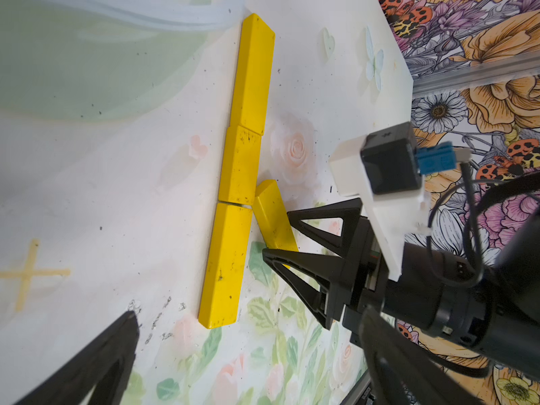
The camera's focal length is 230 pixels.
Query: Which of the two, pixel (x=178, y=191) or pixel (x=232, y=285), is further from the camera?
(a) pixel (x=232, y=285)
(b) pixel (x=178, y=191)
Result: (a) pixel (x=232, y=285)
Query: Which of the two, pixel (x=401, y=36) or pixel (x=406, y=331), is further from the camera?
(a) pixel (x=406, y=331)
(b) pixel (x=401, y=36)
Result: (a) pixel (x=406, y=331)
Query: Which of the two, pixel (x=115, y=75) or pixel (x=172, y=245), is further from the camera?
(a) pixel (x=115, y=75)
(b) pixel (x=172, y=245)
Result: (b) pixel (x=172, y=245)
